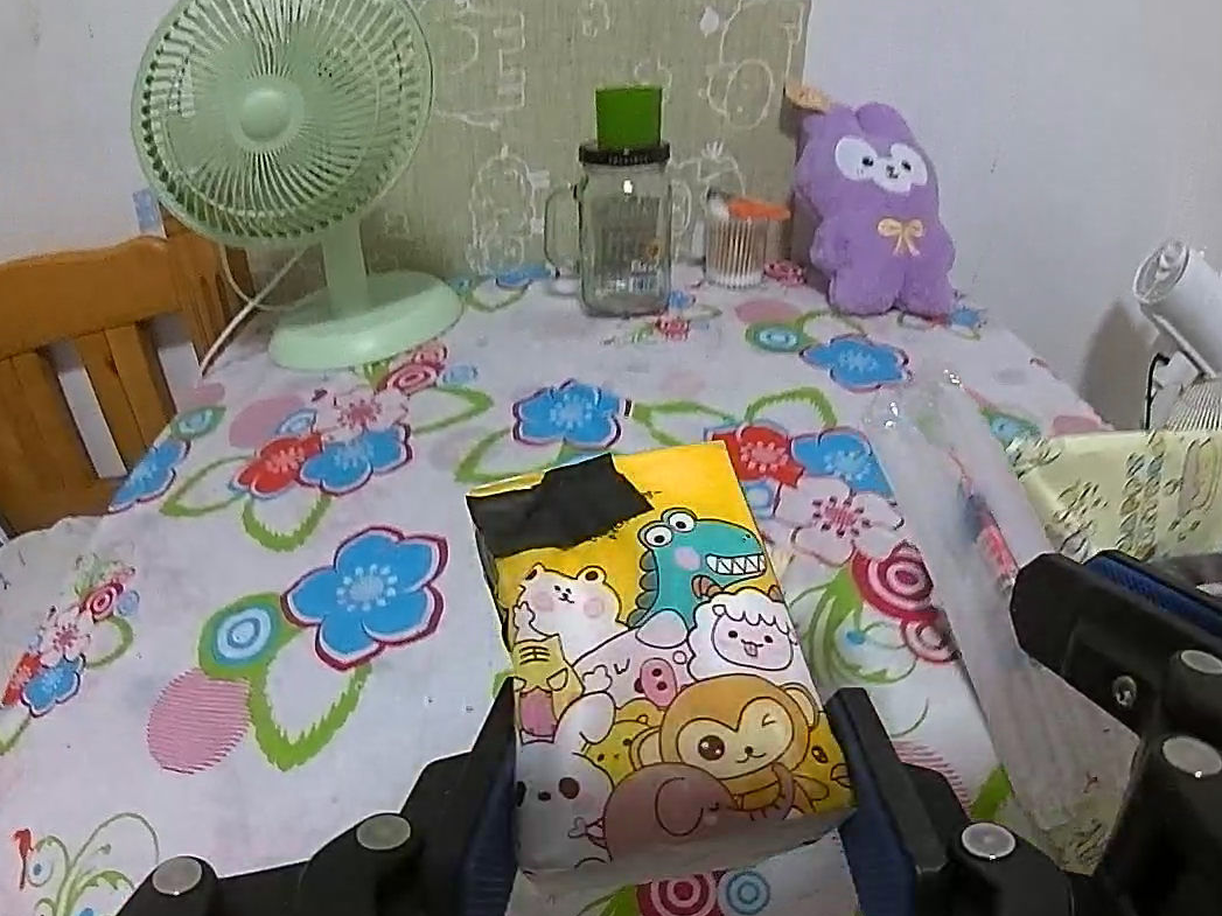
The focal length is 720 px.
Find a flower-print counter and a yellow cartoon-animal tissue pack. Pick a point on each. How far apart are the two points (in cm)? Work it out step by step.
Flower-print counter: pixel (298, 608), depth ≈ 31.4 cm
Yellow cartoon-animal tissue pack: pixel (661, 656), depth ≈ 10.8 cm
Difference across the image ≈ 18.5 cm
Depth difference = 31.4 - 10.8 = 20.6 cm
Distance = √(difference across the image² + depth difference²) = √(18.5² + 20.6²) = 27.7 cm
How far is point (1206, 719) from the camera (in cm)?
6.9
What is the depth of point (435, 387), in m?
0.486
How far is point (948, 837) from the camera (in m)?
0.076
